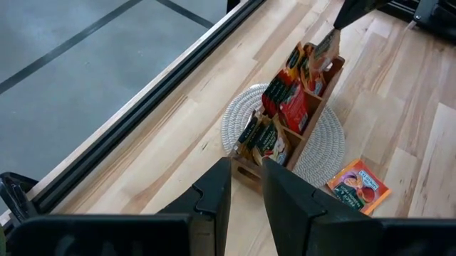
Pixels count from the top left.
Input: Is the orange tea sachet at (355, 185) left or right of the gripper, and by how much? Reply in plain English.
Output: The TCP must translate sideways to align with the orange tea sachet at (355, 185), by 17.3 cm to the right.
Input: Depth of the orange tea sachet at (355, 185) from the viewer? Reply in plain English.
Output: Seen from the camera, the orange tea sachet at (355, 185) lies at a depth of 33.6 cm.
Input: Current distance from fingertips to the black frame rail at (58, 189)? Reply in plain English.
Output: The black frame rail at (58, 189) sits 30.9 cm from the gripper's fingertips.
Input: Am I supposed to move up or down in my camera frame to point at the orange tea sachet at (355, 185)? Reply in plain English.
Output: In the wrist camera image, pointing straight at the orange tea sachet at (355, 185) requires the gripper to move down.
